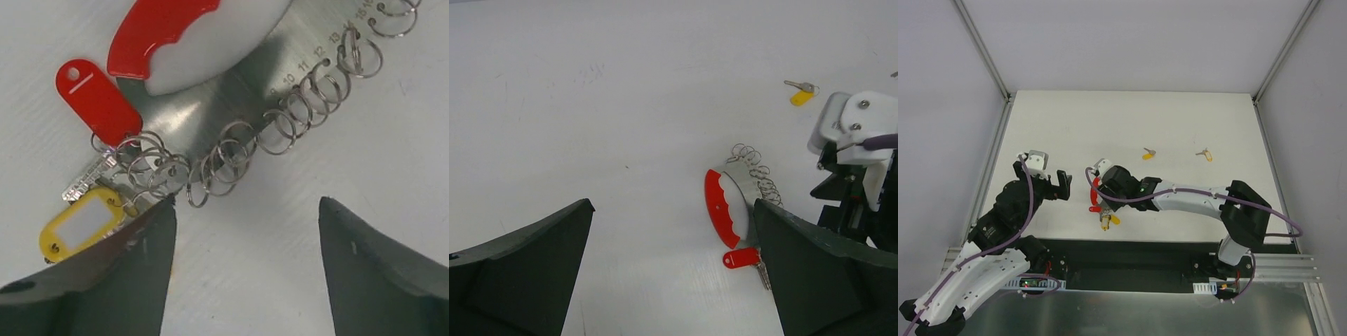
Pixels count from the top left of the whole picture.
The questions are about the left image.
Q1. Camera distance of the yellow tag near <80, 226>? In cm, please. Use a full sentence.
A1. Seen from the camera, the yellow tag near <80, 226> lies at a depth of 21.4 centimeters.

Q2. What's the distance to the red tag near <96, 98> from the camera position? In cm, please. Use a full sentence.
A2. From where the picture was taken, the red tag near <96, 98> is about 20.2 centimeters away.

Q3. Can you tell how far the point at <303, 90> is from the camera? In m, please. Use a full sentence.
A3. Measured from the camera, the point at <303, 90> is 0.207 meters away.

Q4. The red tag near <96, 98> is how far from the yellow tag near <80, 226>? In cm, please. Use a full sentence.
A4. The distance separating the yellow tag near <80, 226> and the red tag near <96, 98> is roughly 6.5 centimeters.

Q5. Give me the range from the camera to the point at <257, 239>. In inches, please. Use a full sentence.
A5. Measured from the camera, the point at <257, 239> is 8.7 inches away.

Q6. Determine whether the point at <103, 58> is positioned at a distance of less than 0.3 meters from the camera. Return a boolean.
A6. true

